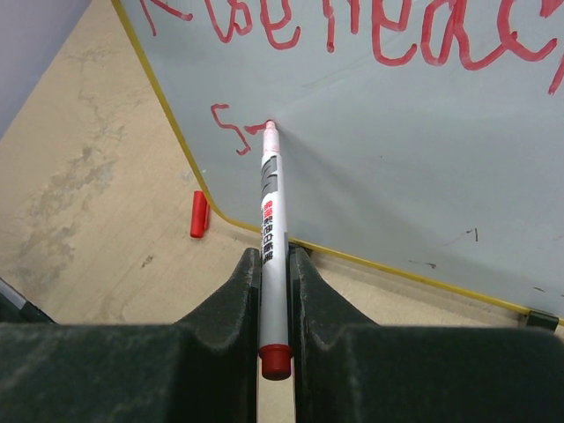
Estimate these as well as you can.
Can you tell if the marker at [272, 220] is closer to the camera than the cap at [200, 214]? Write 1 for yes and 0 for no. 1
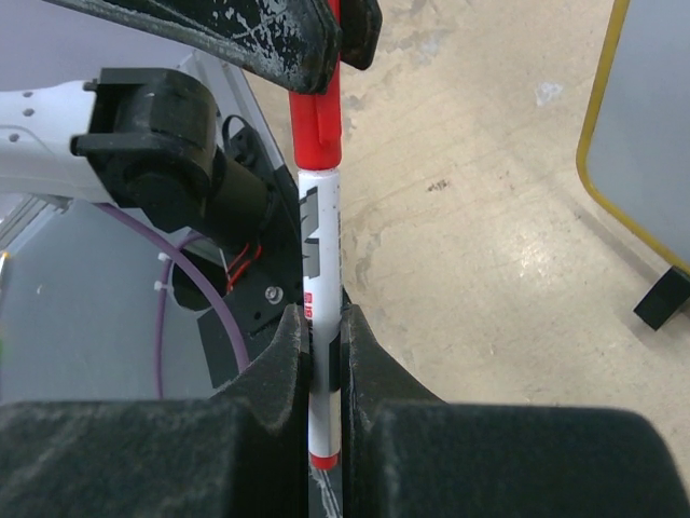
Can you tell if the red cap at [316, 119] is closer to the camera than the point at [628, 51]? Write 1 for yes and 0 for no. 1
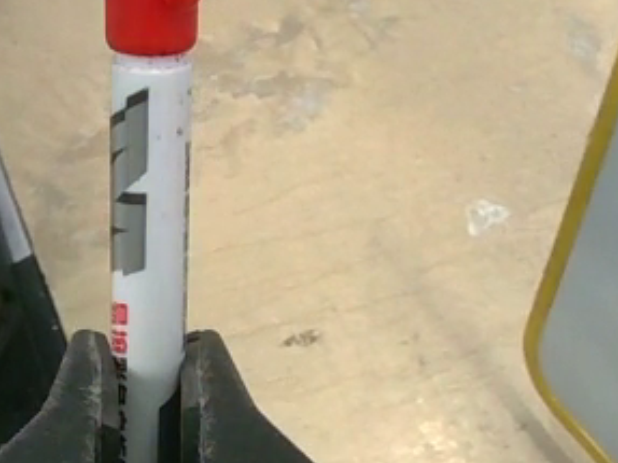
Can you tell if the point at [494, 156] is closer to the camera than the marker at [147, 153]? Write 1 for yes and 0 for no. 0
